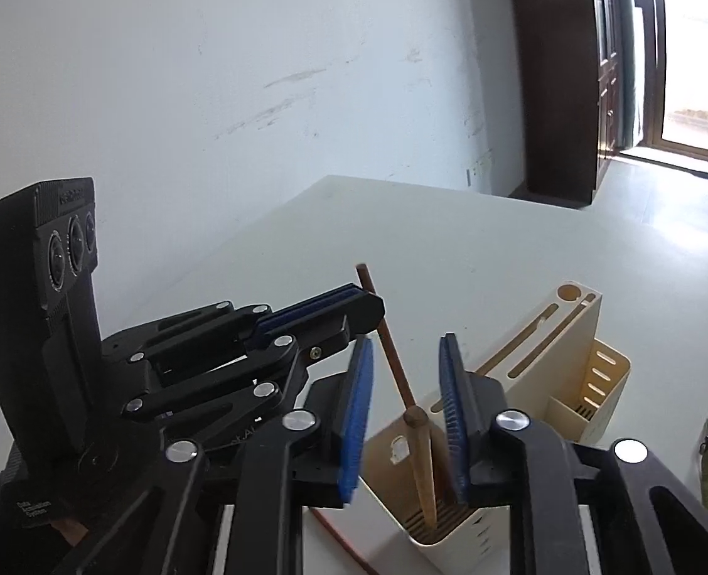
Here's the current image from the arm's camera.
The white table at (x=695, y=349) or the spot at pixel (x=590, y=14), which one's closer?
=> The white table at (x=695, y=349)
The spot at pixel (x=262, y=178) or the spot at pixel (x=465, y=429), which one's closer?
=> The spot at pixel (x=465, y=429)
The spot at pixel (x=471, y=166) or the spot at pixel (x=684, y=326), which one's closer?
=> The spot at pixel (x=684, y=326)
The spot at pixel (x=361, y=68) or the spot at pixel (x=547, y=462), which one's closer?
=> The spot at pixel (x=547, y=462)
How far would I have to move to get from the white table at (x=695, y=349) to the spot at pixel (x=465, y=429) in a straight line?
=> 47.5 cm
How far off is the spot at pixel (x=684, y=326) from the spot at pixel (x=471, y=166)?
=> 134.5 cm
